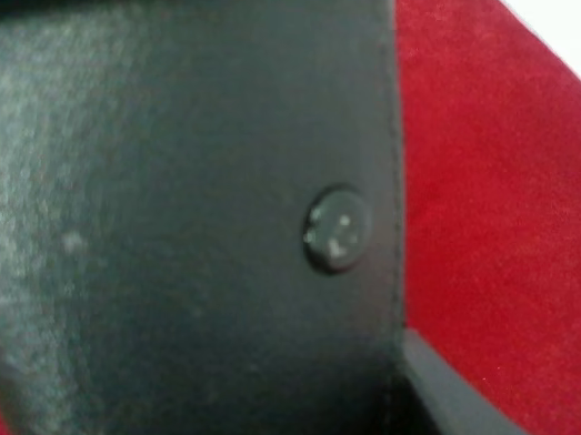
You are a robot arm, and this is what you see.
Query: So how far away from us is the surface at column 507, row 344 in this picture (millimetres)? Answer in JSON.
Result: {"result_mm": 342}
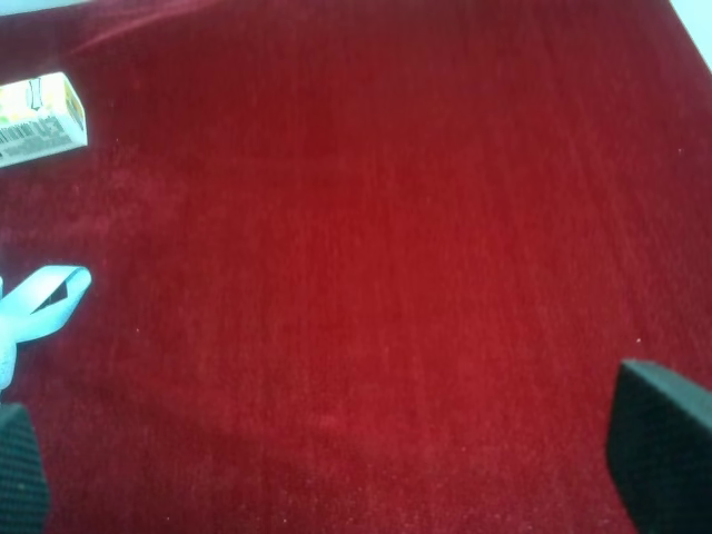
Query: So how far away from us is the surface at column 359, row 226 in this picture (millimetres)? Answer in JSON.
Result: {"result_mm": 439}
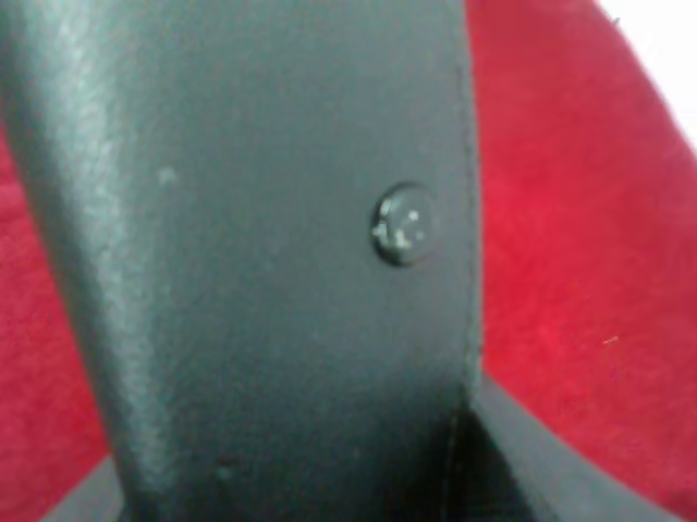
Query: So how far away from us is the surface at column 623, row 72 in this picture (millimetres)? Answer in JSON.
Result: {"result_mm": 414}
